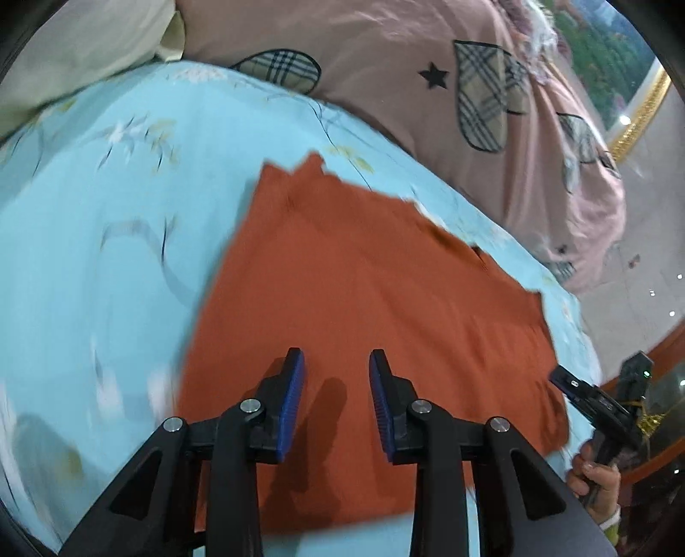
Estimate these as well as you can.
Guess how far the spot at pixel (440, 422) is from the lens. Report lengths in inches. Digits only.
2.7
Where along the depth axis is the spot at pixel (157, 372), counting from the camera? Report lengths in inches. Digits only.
4.3
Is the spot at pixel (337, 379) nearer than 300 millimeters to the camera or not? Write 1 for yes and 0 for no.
1
